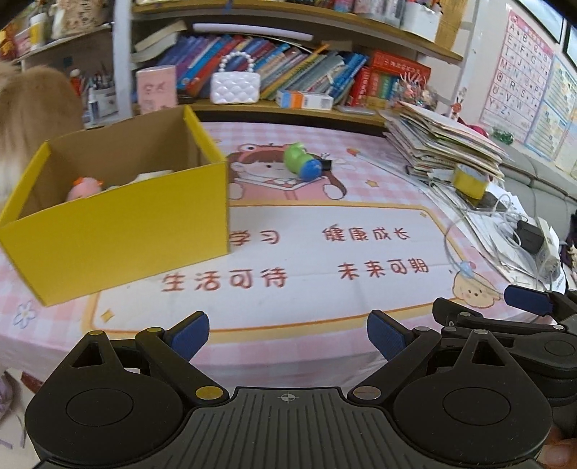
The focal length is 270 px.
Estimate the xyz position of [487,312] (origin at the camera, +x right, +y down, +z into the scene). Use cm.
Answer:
(28.0, 8.9, 29.9)

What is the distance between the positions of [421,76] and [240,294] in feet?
2.84

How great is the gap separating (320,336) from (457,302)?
203 millimetres

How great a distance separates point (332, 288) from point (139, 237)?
0.695ft

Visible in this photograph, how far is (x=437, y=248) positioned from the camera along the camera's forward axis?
1.249ft

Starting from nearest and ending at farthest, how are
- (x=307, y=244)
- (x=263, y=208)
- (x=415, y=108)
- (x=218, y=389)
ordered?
(x=218, y=389), (x=307, y=244), (x=263, y=208), (x=415, y=108)

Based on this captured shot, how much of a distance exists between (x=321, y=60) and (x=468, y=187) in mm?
517

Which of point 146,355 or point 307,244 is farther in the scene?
point 307,244

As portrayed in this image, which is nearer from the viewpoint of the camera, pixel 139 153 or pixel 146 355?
pixel 146 355

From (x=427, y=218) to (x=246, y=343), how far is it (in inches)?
14.84

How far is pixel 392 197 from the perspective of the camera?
0.46 m

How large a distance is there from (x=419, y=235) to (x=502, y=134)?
1.24m

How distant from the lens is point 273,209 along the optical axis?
1.265 feet

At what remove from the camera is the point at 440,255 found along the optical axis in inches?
14.57

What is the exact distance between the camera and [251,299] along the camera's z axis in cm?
27.3

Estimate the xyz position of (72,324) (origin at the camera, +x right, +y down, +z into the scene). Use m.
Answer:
(-0.231, 0.081, 0.209)

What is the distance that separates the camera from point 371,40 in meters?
0.66

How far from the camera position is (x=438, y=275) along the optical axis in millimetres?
336

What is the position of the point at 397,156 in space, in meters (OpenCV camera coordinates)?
(0.277, -0.237, 0.624)

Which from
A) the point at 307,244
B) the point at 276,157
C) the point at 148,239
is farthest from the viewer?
the point at 276,157

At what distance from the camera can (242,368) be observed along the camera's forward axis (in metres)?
0.22

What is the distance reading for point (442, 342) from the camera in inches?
3.43

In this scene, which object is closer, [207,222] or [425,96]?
[207,222]
